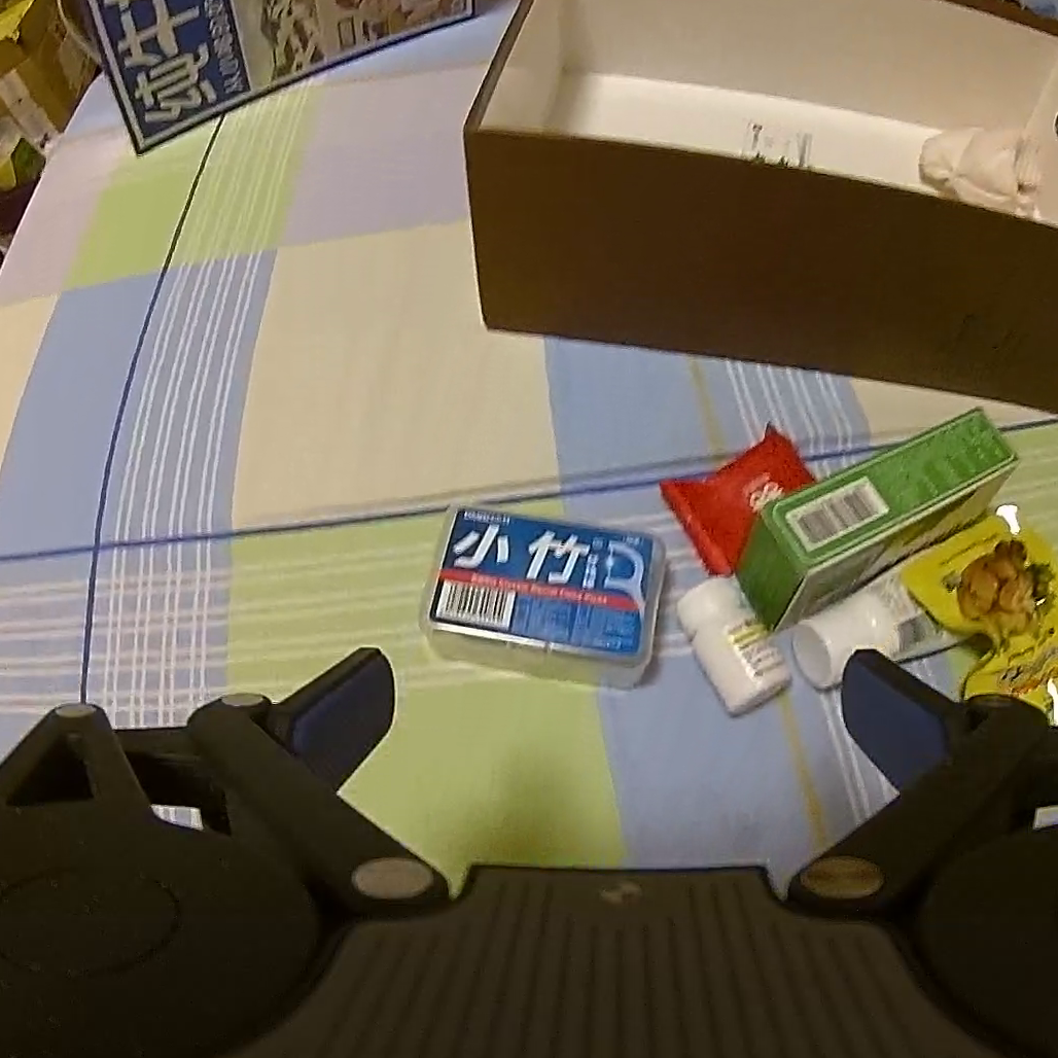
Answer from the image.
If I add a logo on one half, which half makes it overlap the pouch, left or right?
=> right
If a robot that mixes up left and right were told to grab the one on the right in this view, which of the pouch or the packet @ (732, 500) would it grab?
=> the packet
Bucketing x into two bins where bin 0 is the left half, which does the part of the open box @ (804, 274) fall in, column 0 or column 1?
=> column 1
